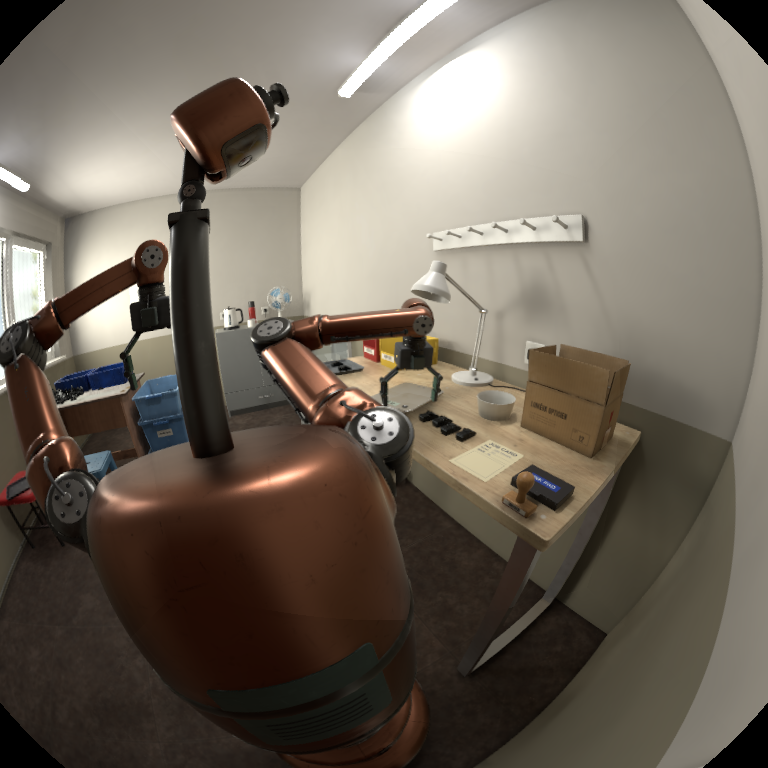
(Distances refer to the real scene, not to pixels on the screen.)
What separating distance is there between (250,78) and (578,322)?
200.0cm

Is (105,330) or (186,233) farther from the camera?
(105,330)

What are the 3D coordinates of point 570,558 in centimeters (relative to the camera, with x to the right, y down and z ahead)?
(70.3, 65.8, 84.7)

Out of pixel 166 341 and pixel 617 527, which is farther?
pixel 166 341

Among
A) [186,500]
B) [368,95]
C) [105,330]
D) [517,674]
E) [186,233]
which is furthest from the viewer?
[105,330]

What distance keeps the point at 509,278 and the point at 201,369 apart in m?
1.067

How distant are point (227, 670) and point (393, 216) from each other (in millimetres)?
1881

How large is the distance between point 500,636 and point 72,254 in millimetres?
4666

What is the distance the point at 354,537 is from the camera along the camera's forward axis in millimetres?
238

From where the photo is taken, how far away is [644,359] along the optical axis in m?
0.635

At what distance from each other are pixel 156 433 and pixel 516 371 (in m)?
2.252

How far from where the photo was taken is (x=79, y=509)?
208mm

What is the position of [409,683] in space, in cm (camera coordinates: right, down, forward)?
(3.6, 42.8, 27.7)

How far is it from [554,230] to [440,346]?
790 millimetres

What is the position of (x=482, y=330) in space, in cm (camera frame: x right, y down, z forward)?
(38.1, -20.7, 110.8)

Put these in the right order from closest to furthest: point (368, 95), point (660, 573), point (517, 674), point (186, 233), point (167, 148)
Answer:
point (186, 233) → point (660, 573) → point (517, 674) → point (368, 95) → point (167, 148)

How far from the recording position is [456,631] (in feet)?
2.962

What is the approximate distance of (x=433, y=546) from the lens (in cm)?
138.8

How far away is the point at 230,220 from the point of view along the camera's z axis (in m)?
2.705

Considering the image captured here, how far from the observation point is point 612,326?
71.1 centimetres

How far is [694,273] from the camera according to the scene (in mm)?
443

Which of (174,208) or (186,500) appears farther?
(174,208)

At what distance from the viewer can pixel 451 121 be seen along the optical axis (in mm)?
1002
